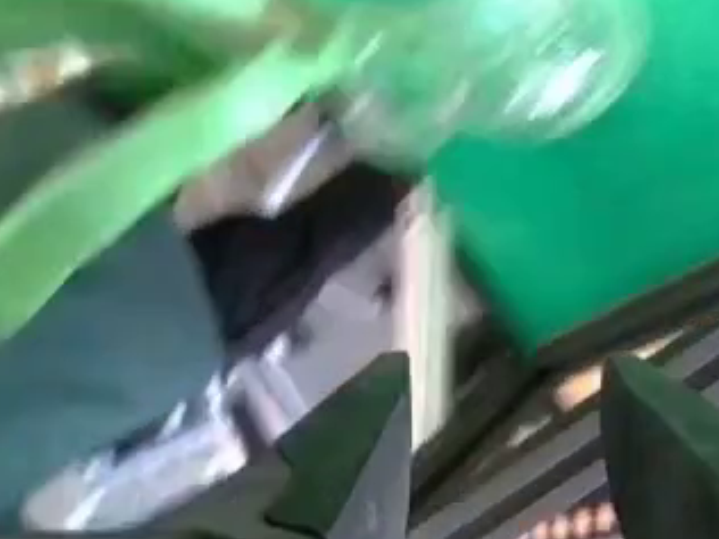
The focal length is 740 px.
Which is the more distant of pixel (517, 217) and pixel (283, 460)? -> pixel (517, 217)
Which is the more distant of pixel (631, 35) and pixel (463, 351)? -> pixel (463, 351)
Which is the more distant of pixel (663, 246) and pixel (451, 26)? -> pixel (663, 246)
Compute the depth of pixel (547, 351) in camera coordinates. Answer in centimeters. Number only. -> 37.4
